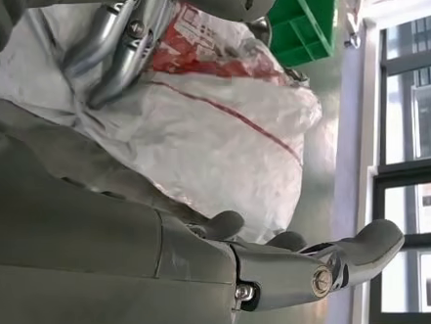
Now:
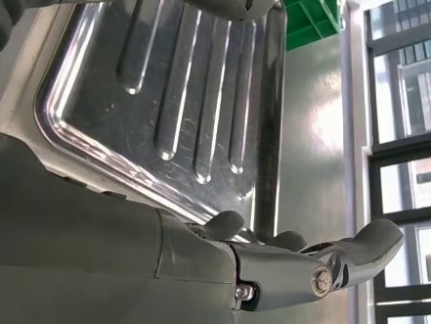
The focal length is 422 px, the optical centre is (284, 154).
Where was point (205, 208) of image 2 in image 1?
hidden
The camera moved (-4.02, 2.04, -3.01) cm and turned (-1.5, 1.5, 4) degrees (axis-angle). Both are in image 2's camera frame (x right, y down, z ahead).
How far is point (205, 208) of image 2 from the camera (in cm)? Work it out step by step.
Match in image 1: hidden, so can't triangulate
Estimated depth ≈ 31.5 cm
